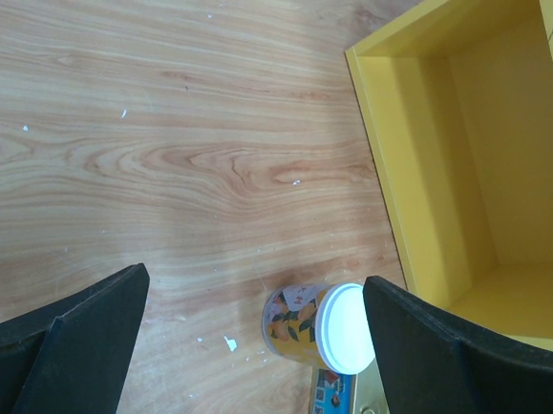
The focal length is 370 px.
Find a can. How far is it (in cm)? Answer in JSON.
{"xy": [314, 324], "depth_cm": 26.3}
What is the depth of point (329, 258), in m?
0.37
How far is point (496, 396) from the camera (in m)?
0.07
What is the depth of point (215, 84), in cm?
31.4
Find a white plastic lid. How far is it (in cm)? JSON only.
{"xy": [344, 343], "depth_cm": 26.5}
